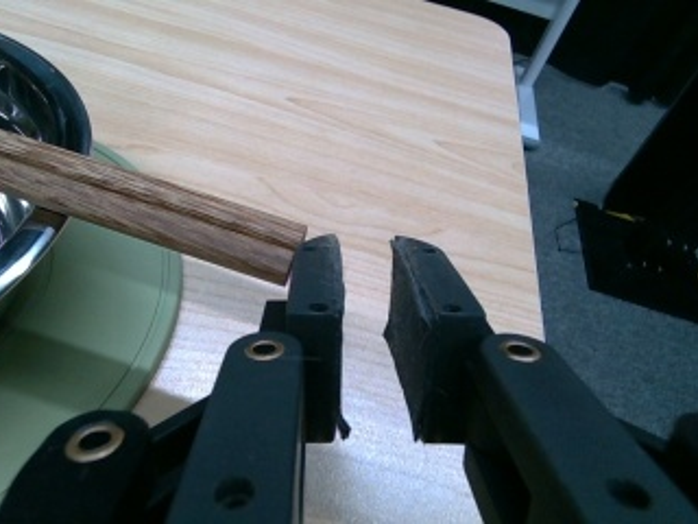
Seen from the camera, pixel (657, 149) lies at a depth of 1152 mm.
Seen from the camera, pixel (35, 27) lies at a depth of 228 mm.
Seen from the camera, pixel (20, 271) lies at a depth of 87 mm.
